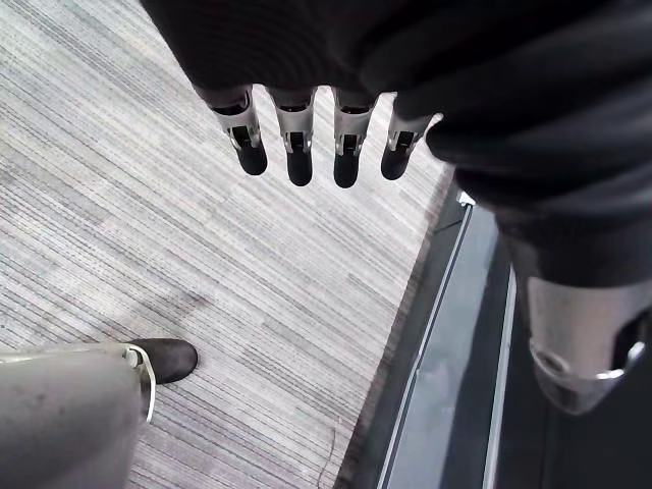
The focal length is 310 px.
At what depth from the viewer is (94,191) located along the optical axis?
20.87 inches

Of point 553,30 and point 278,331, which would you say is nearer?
point 553,30

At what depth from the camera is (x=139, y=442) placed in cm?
45.7

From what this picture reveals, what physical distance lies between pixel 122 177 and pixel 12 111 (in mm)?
200

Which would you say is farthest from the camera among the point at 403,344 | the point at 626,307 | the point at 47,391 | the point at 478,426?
the point at 403,344

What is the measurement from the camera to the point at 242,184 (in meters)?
0.644

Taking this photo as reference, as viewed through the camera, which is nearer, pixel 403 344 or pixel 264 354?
pixel 264 354

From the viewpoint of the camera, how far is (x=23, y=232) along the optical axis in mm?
472

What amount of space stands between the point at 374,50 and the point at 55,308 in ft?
1.969

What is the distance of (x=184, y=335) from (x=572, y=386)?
55.2cm

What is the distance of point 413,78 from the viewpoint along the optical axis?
6.2 centimetres

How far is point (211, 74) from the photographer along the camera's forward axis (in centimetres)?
8.0

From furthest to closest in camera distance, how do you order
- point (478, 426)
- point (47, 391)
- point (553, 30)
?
point (478, 426) > point (47, 391) > point (553, 30)

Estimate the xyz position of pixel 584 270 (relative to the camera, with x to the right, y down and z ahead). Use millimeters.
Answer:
(51, 4, 63)

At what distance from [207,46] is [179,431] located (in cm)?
56.6

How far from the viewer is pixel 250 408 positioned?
530mm

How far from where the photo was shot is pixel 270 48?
0.227ft

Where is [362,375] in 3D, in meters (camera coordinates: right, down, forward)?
(0.055, 0.248, 0.627)

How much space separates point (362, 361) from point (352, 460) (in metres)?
0.175

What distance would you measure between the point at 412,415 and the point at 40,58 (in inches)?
35.86

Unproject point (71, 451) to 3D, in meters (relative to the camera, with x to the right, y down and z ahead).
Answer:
(-0.138, 0.104, 0.160)

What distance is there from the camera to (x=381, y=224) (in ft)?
2.522

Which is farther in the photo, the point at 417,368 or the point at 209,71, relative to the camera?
the point at 417,368
